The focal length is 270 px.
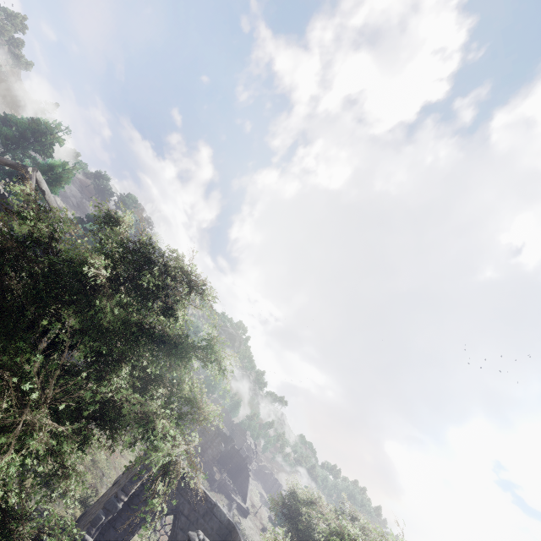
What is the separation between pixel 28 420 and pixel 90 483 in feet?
53.2

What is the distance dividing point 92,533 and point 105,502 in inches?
42.5

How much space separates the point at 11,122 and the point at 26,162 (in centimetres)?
1033

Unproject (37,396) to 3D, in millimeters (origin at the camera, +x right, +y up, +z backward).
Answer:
(-3289, -1773, -3820)

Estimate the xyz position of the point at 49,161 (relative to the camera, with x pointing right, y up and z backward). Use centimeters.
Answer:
(-1880, 931, -2300)

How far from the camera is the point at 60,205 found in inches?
2213

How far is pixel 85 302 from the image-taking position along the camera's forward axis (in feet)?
16.9

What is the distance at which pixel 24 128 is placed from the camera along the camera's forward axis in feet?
91.4

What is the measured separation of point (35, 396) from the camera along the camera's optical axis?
3.78m

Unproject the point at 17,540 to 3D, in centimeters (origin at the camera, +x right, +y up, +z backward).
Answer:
(-325, -347, -348)

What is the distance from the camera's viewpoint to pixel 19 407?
148 inches

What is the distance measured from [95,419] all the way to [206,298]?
3425 millimetres

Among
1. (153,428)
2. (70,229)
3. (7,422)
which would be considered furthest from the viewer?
(70,229)

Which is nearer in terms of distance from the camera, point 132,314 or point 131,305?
point 132,314

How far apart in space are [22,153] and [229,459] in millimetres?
53728

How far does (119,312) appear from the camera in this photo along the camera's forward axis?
525 cm

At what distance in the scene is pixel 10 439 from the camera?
10.4 feet

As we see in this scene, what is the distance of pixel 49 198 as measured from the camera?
17219mm

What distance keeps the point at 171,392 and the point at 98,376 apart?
207cm

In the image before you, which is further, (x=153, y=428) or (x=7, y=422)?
(x=153, y=428)

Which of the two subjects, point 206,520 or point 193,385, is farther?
point 206,520

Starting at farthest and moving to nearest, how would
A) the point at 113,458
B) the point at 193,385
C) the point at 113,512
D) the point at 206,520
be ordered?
the point at 113,458
the point at 206,520
the point at 113,512
the point at 193,385

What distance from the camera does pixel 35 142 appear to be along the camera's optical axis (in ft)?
94.8
